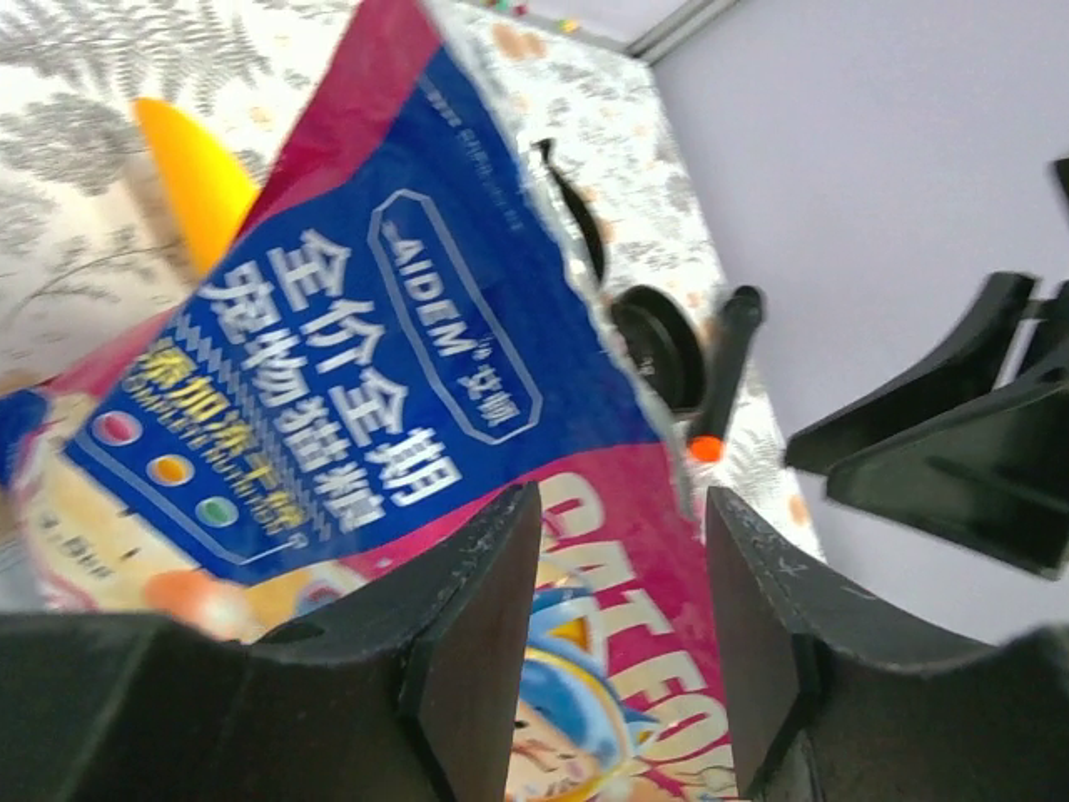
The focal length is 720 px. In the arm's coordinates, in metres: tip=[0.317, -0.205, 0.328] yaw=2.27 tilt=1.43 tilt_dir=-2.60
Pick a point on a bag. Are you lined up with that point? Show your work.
Bag: pixel (383, 375)
Where the gripper would land, going straight down: (132, 655)
Error right in the picture ≈ -0.011 m, ignoring height (the point only appears right of the landing spot because of the viewpoint)
Error up in the picture ≈ 0.060 m
Picture right, in the arm's axes = (cos(yaw), sin(yaw)) = (cos(2.27), sin(2.27)) = (-0.644, 0.765)
Picture up, in the arm's axes = (-sin(yaw), cos(yaw)) = (-0.765, -0.644)
Move = error right × picture right + error up × picture up = -0.011 × (-0.644, 0.765) + 0.060 × (-0.765, -0.644) = (-0.039, -0.047) m
Target = tip + move = (0.317, -0.205) + (-0.039, -0.047) = (0.278, -0.252) m
Length of the move = √((-0.039)² + (-0.047)²) = 0.061 m
Lined up (within 0.02 m)? 0.061 ≥ 0.02, so no
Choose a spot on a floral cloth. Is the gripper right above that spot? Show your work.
Floral cloth: pixel (49, 238)
Where the gripper would land, going straight down: (132, 655)
Error right in the picture ≈ -0.094 m
Error up in the picture ≈ 0.193 m
Picture right, in the arm's axes = (cos(yaw), sin(yaw)) = (cos(2.27), sin(2.27)) = (-0.644, 0.765)
Picture up, in the arm's axes = (-sin(yaw), cos(yaw)) = (-0.765, -0.644)
Move = error right × picture right + error up × picture up = -0.094 × (-0.644, 0.765) + 0.193 × (-0.765, -0.644) = (-0.087, -0.196) m
Target = tip + move = (0.317, -0.205) + (-0.087, -0.196) = (0.230, -0.401) m
Length of the move = √((-0.087)² + (-0.196)²) = 0.214 m
Lined up (within 0.02 m)? 0.214 ≥ 0.02, so no
